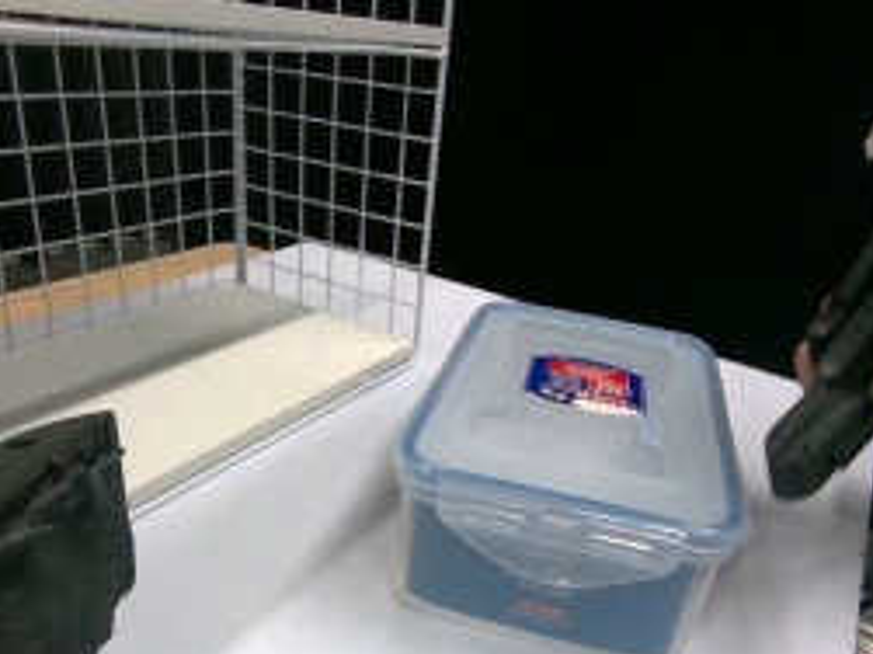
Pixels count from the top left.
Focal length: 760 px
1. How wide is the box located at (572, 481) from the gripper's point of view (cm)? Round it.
12
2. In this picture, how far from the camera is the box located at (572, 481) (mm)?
261
